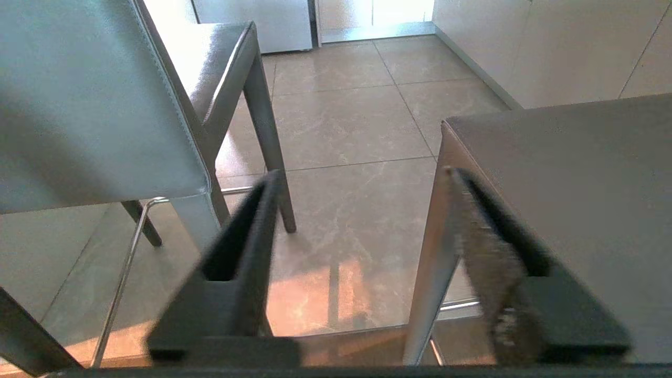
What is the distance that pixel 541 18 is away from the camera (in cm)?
104.1

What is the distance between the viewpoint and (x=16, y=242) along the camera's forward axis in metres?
0.732

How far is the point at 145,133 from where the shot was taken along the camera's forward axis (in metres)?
0.252

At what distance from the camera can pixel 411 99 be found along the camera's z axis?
1.427 metres

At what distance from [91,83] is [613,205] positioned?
1.163ft

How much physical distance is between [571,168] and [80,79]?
34.8 cm

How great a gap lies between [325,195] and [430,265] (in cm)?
64.1

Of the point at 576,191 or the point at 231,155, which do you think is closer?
the point at 576,191

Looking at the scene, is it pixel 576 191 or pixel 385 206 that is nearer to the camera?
pixel 576 191

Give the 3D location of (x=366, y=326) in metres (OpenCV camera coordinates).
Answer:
(0.059, 0.293, 0.730)

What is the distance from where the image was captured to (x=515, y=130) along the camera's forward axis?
28.9 cm

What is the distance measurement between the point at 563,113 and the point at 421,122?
1.023 m

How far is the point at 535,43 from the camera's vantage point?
1085 millimetres

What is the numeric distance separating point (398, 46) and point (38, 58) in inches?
73.99

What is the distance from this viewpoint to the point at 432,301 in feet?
1.530

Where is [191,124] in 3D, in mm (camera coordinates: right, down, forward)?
(-122, -56, 277)

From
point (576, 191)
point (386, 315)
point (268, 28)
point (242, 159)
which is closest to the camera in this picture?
point (576, 191)

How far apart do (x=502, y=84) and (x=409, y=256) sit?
877mm

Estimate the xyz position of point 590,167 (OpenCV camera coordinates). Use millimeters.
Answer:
(187, -18, 248)

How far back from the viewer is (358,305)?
0.767 meters

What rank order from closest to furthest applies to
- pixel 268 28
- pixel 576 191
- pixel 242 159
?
1. pixel 576 191
2. pixel 242 159
3. pixel 268 28

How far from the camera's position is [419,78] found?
1.572m
